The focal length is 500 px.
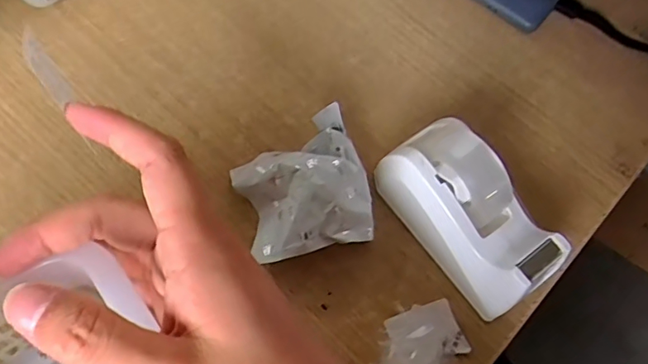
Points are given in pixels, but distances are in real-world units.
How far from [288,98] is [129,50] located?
0.126 metres

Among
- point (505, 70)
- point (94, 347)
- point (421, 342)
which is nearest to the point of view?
point (94, 347)

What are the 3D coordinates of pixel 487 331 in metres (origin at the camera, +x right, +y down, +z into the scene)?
(0.098, 0.089, 0.301)

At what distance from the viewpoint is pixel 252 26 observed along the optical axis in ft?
1.240

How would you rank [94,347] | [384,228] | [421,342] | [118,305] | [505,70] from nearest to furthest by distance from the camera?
[94,347] < [118,305] < [421,342] < [384,228] < [505,70]

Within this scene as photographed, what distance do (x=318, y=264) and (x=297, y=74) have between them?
13.9cm

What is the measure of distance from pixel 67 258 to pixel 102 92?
0.580ft

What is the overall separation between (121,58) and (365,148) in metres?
0.192

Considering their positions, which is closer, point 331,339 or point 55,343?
point 55,343

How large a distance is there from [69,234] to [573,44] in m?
0.347

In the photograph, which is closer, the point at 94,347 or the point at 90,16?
the point at 94,347

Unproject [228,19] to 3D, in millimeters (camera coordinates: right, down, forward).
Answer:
(-72, -122, 379)

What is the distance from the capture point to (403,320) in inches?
11.65

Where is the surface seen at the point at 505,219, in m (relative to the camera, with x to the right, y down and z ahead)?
(0.100, 0.021, 0.276)

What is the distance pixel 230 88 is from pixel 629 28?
295 mm

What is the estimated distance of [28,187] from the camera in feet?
1.101

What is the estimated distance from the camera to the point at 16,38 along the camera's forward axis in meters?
0.377

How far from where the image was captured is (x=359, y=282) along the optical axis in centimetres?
30.9

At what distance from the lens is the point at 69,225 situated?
21.6 centimetres

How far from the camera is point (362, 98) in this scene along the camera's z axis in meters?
0.357

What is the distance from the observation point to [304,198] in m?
0.299

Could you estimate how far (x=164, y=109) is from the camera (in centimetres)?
35.7

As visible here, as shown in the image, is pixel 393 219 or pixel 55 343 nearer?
pixel 55 343
